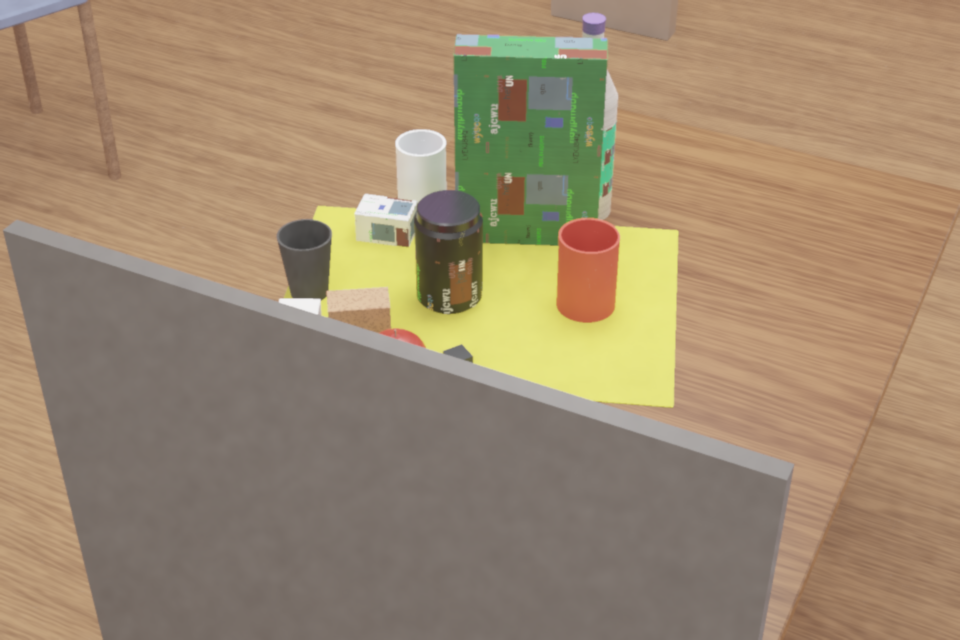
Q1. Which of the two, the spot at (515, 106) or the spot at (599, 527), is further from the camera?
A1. the spot at (515, 106)

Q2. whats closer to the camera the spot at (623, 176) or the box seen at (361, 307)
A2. the box seen at (361, 307)

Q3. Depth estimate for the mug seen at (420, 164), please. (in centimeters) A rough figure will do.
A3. ~205 cm

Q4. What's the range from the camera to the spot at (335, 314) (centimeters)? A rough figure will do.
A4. ~183 cm

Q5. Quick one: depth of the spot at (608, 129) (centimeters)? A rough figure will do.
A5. ~200 cm

